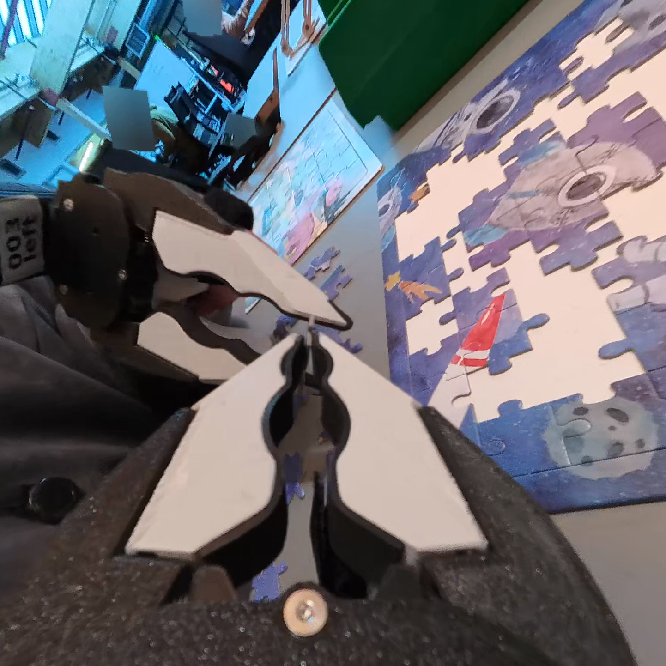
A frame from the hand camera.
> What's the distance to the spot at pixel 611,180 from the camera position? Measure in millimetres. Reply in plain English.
The spot at pixel 611,180 is at a depth of 191 mm.
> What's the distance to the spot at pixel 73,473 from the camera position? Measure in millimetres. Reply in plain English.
The spot at pixel 73,473 is at a depth of 296 mm.
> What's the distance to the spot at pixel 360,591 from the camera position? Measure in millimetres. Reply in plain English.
The spot at pixel 360,591 is at a depth of 166 mm.
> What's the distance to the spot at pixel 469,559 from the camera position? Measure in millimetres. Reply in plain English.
The spot at pixel 469,559 is at a depth of 60 mm.
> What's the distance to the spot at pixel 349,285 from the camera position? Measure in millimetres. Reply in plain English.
The spot at pixel 349,285 is at a depth of 312 mm.
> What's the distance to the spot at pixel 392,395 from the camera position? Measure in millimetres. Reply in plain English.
The spot at pixel 392,395 is at a depth of 99 mm.
